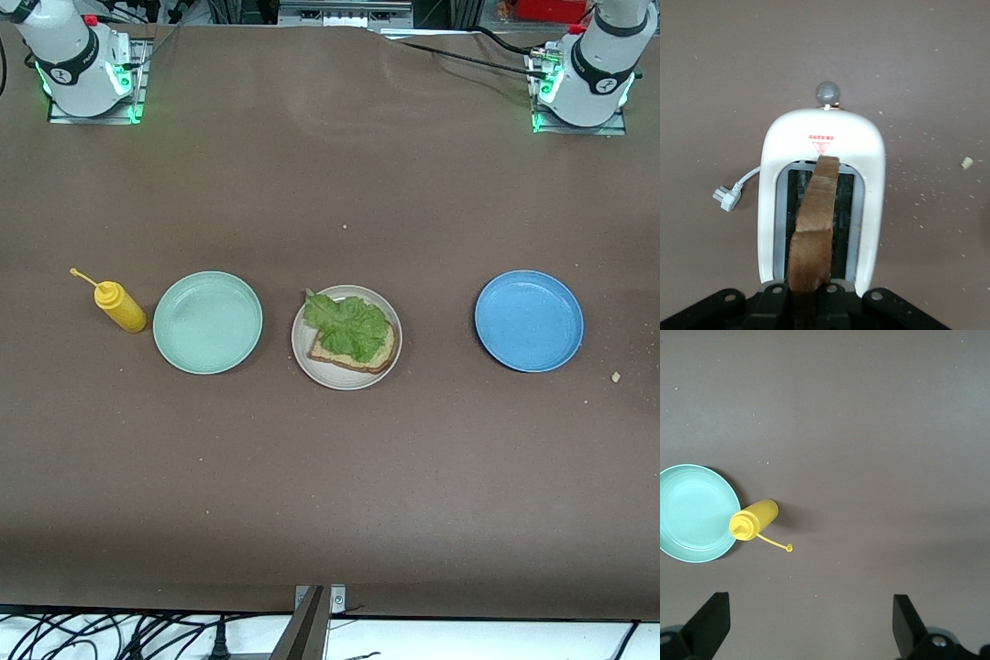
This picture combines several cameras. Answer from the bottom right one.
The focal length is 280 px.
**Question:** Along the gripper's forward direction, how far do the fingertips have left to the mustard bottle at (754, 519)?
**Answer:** 26.4 centimetres

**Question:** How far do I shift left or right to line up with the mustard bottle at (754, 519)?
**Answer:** Left 10.5 centimetres

